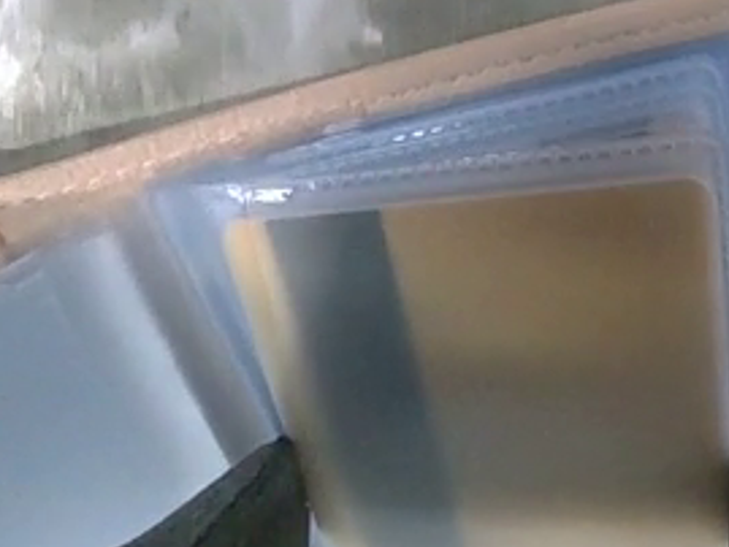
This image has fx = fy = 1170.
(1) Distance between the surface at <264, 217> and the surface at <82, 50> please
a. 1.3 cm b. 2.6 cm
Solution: b.
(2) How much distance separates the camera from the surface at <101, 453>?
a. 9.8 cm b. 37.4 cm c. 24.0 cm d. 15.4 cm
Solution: d.
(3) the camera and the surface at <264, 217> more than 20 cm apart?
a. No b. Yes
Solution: a.
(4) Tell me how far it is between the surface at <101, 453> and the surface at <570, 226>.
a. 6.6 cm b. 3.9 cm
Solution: a.
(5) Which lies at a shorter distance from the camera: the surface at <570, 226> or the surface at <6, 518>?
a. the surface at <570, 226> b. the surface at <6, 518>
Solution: a.
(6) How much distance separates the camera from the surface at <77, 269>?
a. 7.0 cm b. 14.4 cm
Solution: b.
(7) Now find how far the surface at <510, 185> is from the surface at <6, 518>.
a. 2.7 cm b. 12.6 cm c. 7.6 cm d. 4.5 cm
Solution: c.
